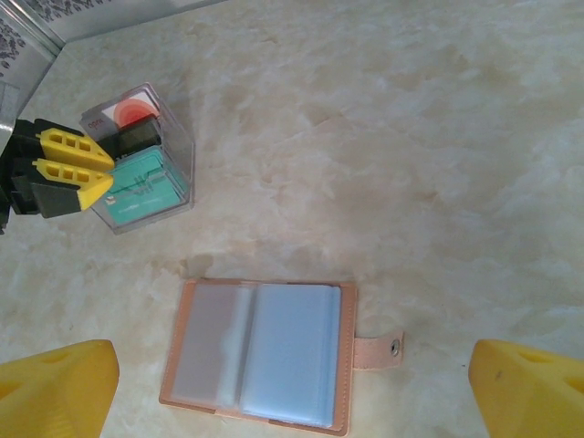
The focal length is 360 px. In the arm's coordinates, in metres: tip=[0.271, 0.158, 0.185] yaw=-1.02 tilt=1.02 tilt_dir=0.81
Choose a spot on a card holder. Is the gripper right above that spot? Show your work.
Card holder: at (260, 351)
Going straight down, the gripper lands at: (395, 398)
Error right in the picture ≈ -0.095 m
Error up in the picture ≈ 0.035 m
Picture right, in the arm's axes = (cos(yaw), sin(yaw)) = (cos(-1.02), sin(-1.02)) = (0.523, -0.852)
Picture up, in the arm's axes = (-sin(yaw), cos(yaw)) = (0.852, 0.523)
Move = error right * picture right + error up * picture up = -0.095 * (0.523, -0.852) + 0.035 * (0.852, 0.523) = (-0.020, 0.099) m
New position = tip + move = (0.271, 0.158) + (-0.020, 0.099) = (0.251, 0.257) m
Distance to move = sqrt((-0.020)^2 + 0.099^2) = 0.101 m
Lined up (within 0.02 m)? 0.101 >= 0.02, so no
